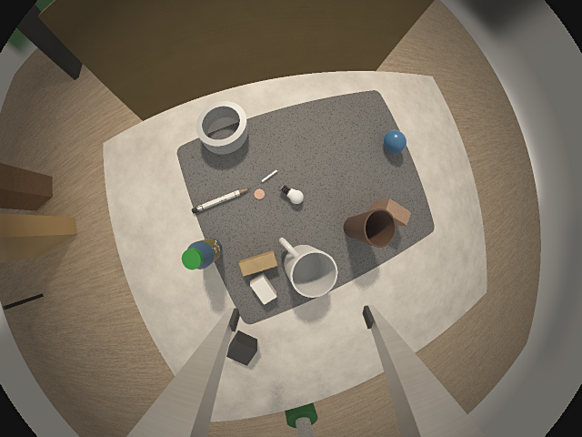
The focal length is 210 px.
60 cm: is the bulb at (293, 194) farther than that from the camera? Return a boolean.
False
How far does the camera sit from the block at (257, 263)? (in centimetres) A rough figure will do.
37 cm
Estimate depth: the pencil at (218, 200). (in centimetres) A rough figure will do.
39 cm
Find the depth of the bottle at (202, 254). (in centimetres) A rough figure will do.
29 cm
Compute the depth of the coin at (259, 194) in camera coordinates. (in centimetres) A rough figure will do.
41 cm
